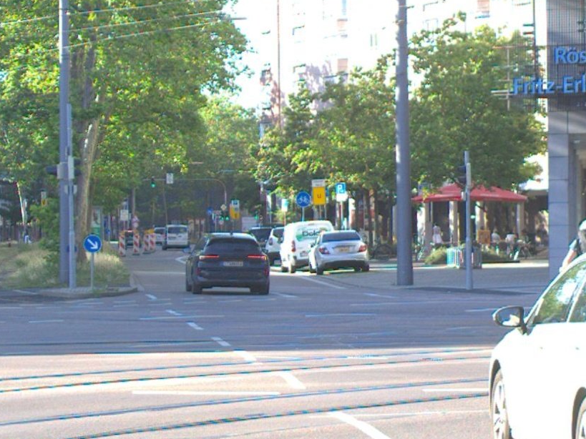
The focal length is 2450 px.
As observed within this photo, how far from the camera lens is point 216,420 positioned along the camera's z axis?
20.1 m

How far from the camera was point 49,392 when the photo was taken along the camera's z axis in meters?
23.6

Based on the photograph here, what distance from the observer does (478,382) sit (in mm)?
24707

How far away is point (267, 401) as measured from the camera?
22.3 m

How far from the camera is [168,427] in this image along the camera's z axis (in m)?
19.4

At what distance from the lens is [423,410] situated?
68.9ft

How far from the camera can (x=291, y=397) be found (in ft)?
74.9

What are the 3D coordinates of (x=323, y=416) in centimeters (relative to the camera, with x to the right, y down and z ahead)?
(25, 164, 2051)

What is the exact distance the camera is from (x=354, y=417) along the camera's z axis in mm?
20277

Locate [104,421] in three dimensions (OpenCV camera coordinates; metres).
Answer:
(-1.54, 1.65, 20.09)

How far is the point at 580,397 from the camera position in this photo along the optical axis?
14035 millimetres
